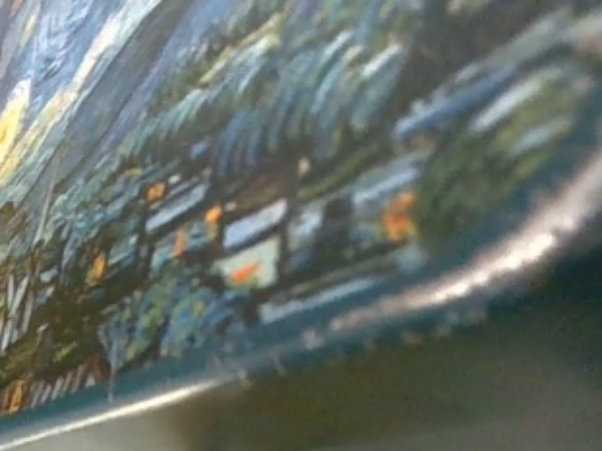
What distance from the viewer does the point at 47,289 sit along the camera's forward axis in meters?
0.087

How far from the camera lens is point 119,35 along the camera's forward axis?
0.334ft

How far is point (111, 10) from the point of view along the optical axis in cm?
10.9

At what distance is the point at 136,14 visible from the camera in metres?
0.099

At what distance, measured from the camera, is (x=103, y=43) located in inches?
4.19

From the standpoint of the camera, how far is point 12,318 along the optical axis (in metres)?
0.092

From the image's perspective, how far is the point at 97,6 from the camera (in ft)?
0.381

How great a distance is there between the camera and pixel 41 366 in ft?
0.259

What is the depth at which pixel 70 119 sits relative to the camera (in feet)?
0.346
